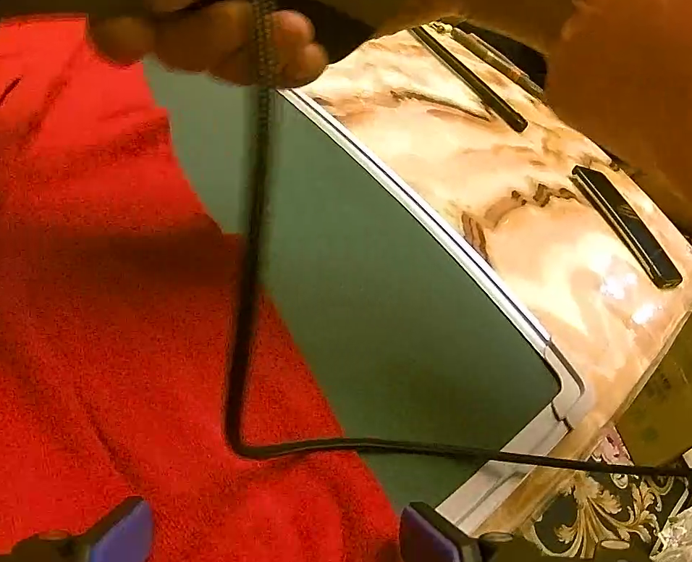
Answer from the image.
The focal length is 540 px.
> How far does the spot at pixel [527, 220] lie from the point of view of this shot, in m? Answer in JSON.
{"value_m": 0.424}
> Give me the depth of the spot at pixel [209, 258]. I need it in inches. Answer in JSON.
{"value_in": 8.8}
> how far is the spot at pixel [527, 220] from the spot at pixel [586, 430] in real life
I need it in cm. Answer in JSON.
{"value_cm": 20.1}
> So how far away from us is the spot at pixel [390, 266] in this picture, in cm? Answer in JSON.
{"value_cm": 28.2}
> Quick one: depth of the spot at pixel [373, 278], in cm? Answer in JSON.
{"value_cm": 26.9}
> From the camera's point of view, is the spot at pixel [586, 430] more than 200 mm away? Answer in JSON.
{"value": true}
